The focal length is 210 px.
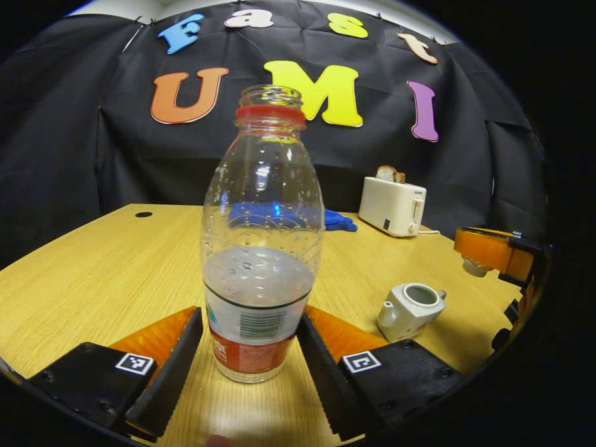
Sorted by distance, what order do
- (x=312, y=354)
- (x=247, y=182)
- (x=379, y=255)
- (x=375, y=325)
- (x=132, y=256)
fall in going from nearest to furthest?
(x=247, y=182) → (x=312, y=354) → (x=375, y=325) → (x=132, y=256) → (x=379, y=255)

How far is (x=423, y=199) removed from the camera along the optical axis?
47.5cm

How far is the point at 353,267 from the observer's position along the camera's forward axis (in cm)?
33.3

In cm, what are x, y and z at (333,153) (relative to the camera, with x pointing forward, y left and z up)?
(66.5, -12.9, 26.4)

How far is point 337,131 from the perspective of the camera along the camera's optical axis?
2.115 feet

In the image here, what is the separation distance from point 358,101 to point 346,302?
72.7cm

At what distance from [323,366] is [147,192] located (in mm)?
771

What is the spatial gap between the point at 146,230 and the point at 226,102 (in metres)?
0.514

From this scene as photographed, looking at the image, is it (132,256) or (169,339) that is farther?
(132,256)

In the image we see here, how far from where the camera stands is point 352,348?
9.1 centimetres

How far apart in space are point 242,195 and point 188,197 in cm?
65.8

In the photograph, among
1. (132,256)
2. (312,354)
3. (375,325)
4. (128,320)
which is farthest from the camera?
(132,256)

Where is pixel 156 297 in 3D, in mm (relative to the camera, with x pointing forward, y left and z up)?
(188, 159, -100)

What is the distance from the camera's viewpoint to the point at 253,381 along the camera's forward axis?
0.114 meters

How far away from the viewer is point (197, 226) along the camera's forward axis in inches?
17.32

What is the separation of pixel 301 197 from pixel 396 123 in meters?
0.827

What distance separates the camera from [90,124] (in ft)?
1.273

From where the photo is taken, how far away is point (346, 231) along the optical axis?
0.513m

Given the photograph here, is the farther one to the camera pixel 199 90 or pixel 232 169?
pixel 199 90

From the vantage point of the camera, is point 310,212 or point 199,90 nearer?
point 310,212

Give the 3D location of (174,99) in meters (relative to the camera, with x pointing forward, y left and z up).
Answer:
(0.498, 0.384, 0.488)

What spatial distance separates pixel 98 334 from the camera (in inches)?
4.02

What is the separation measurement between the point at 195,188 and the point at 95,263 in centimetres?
47.0
